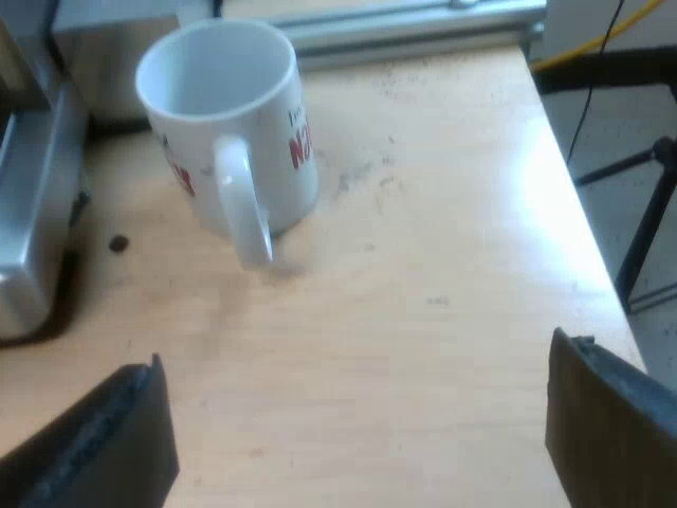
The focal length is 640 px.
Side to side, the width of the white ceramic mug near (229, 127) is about 7.6 centimeters.
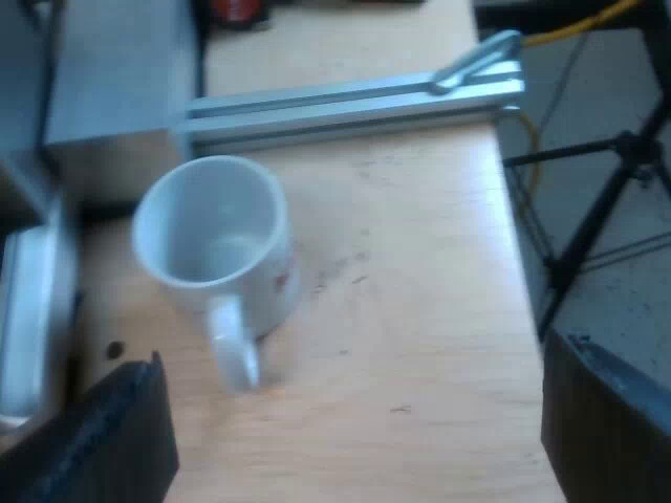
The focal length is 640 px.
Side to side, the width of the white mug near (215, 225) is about 7.2 centimeters.
